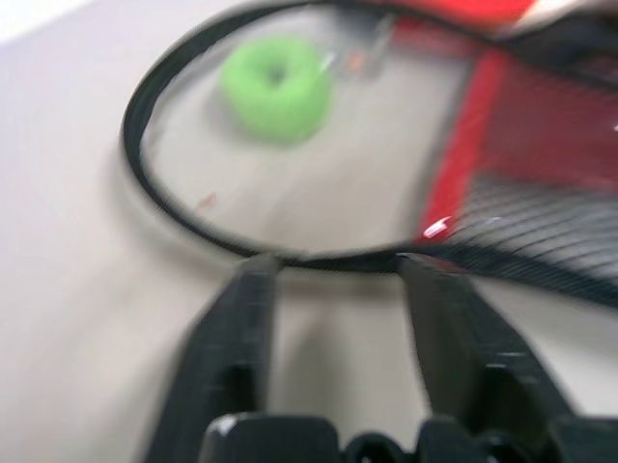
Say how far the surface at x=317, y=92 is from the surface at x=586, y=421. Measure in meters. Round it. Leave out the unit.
0.17

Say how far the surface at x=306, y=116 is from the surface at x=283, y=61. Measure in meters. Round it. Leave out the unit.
0.03

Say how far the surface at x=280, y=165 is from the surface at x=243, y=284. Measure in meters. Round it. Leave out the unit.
0.11

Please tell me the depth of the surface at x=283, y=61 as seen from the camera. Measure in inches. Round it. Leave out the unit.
8

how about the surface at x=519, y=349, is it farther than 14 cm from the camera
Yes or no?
No

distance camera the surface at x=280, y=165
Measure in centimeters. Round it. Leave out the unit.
18

